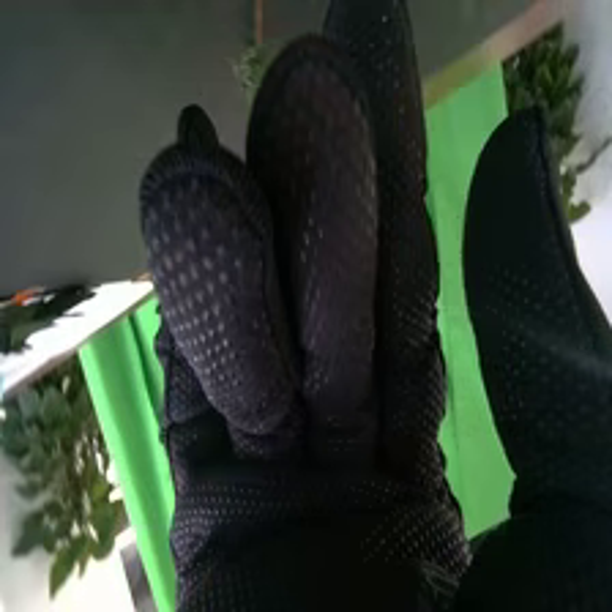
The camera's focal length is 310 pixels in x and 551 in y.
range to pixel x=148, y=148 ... 145 mm.
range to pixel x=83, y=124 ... 112 mm.
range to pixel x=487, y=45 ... 307 mm.
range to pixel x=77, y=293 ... 217 mm.
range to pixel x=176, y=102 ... 130 mm.
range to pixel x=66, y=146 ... 116 mm.
